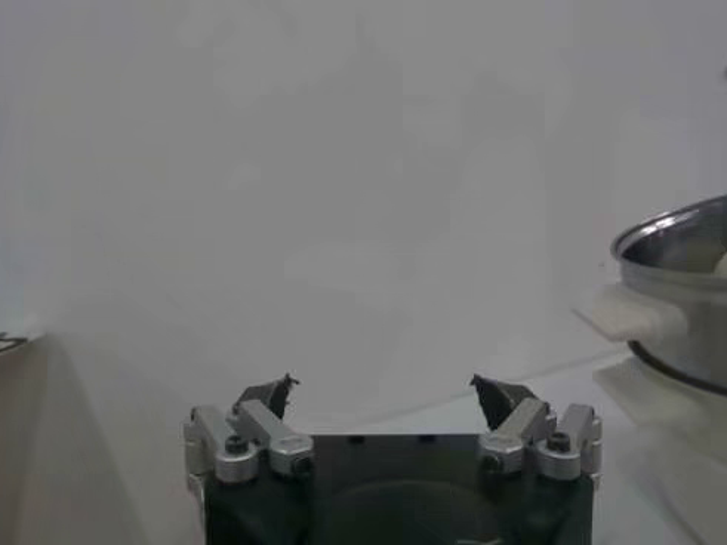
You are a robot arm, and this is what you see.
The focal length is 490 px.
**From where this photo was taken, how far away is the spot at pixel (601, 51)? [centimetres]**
61.6 centimetres, roughly.

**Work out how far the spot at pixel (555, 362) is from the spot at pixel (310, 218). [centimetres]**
Approximately 40.2 centimetres.

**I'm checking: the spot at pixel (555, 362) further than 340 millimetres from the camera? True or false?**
True.

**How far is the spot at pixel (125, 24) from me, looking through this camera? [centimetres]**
Estimated at 57.5 centimetres.

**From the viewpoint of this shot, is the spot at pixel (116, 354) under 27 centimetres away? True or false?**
False.

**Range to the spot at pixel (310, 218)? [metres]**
Roughly 0.636 metres.

